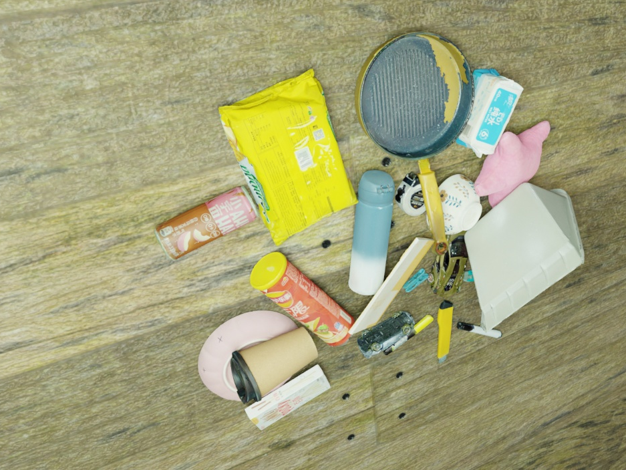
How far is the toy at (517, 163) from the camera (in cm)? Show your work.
Edges: (548, 122), (490, 205)
True size across the view ≈ 18.4 cm
Apparent size = √((548 - 490)² + (205 - 122)²) = 101 px
Focal length ≈ 610 px
Distance = focal length · true size / apparent size = 610 · 18.4 / 101 = 111.1 cm
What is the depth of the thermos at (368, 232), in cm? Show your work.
Edges: (378, 170), (365, 295)
True size across the view ≈ 21.7 cm
Apparent size = √((378 - 365)² + (295 - 170)²) = 126 px
Distance = focal length · true size / apparent size = 610 · 21.7 / 126 = 105.1 cm
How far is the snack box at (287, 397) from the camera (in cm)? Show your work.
Edges: (250, 420), (325, 375)
True size across the view ≈ 16.4 cm
Apparent size = √((325 - 250)² + (420 - 375)²) = 87 px
Distance = focal length · true size / apparent size = 610 · 16.4 / 87 = 115.0 cm
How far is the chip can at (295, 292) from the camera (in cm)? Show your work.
Edges: (258, 261), (347, 341)
True size across the view ≈ 20.7 cm
Apparent size = √((347 - 258)² + (341 - 261)²) = 120 px
Distance = focal length · true size / apparent size = 610 · 20.7 / 120 = 105.2 cm
